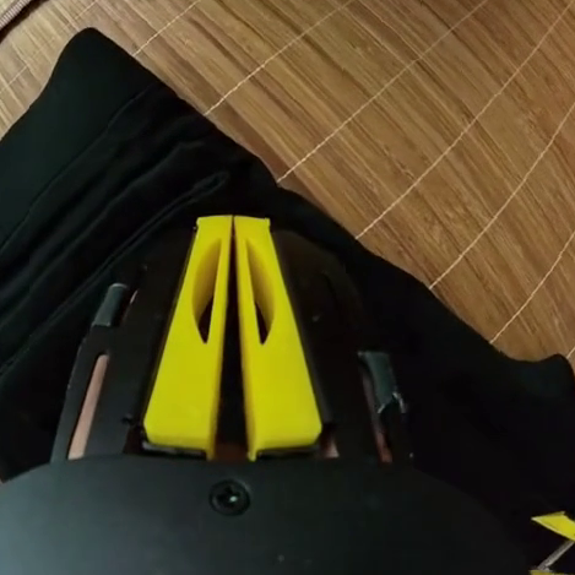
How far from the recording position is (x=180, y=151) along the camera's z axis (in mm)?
147

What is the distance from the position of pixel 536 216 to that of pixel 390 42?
14.6 centimetres

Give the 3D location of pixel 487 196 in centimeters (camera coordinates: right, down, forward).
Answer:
(12.5, -5.0, 19.2)

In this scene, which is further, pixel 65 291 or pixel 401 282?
pixel 401 282

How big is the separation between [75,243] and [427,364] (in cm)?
19.0

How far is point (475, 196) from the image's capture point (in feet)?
0.628

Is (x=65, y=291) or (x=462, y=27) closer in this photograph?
(x=65, y=291)

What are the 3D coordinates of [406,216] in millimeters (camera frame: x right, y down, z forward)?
(68, -38, 190)

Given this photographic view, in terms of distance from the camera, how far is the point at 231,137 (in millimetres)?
176

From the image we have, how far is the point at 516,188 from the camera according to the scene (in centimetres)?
19.3

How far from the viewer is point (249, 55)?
6.66 inches

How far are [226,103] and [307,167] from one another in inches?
2.30

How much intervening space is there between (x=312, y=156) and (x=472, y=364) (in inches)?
5.75

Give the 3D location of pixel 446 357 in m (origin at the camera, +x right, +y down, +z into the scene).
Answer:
(0.087, 0.039, 0.180)

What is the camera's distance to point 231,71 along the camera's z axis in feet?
0.557

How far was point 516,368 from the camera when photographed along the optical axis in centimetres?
18.5

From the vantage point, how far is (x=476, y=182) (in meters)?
0.190

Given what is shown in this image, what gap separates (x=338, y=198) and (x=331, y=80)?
69 mm

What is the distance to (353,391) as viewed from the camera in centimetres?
7.6

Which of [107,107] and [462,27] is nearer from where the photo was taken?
[107,107]
